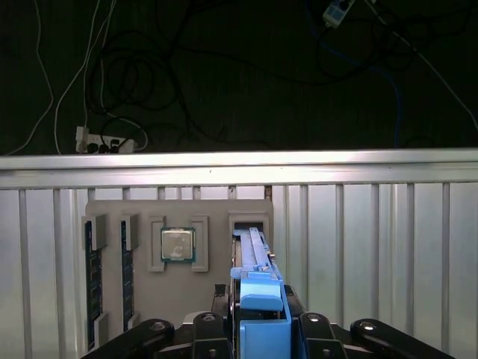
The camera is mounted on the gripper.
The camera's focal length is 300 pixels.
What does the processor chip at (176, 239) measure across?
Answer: 1.3 in
